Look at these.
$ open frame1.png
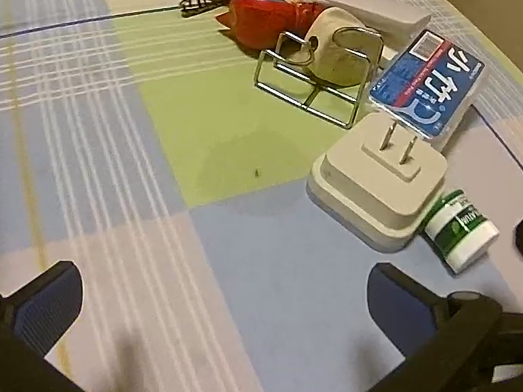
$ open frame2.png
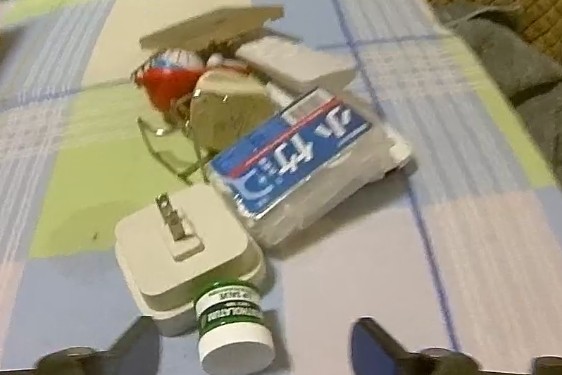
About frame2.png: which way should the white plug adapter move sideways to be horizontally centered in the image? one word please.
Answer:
right
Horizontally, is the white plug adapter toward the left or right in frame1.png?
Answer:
right
